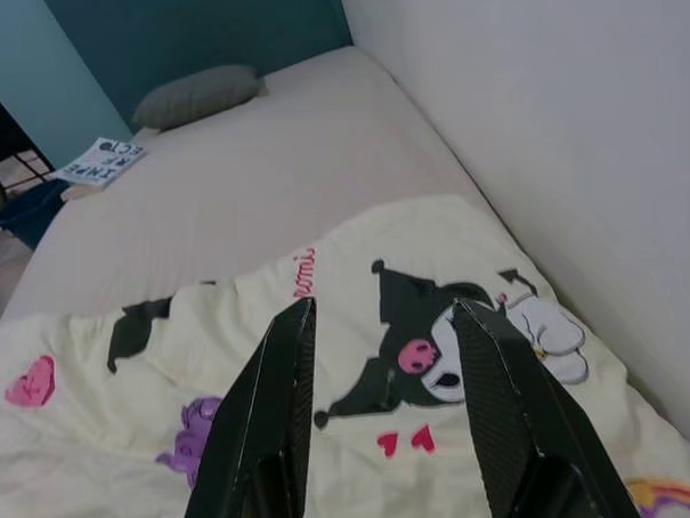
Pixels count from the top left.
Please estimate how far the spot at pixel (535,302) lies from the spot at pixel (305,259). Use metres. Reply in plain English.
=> The vector from the spot at pixel (535,302) to the spot at pixel (305,259) has a length of 0.298 metres.
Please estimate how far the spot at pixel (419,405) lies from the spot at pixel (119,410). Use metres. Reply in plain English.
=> The vector from the spot at pixel (419,405) to the spot at pixel (119,410) has a length of 0.356 metres.
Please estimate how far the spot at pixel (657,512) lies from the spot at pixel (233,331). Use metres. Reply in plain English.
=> The vector from the spot at pixel (657,512) to the spot at pixel (233,331) has a length of 0.453 metres.
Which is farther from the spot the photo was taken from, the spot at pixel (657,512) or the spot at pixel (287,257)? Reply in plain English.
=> Checking the spot at pixel (657,512) against the spot at pixel (287,257), the farther from the camera turns out to be the spot at pixel (287,257).
